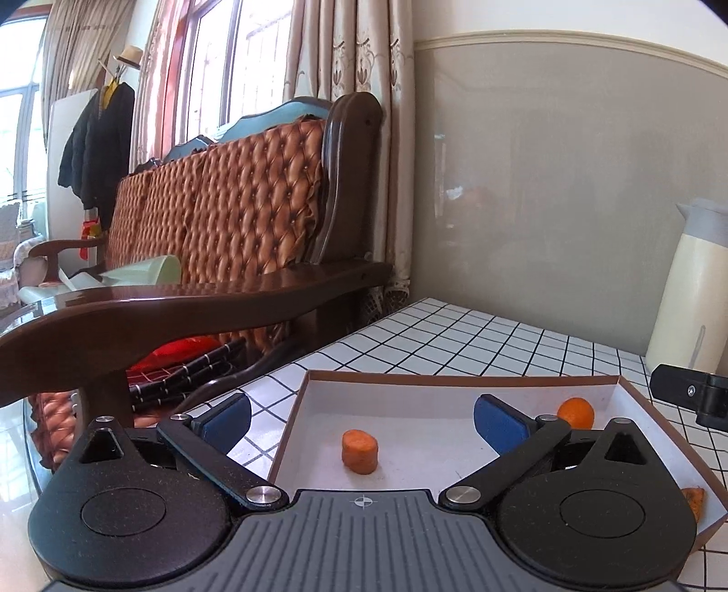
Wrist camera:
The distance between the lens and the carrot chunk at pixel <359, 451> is 230 millimeters.
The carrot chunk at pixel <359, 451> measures 27 millimeters across.
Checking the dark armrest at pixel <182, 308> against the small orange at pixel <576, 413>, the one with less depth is the small orange.
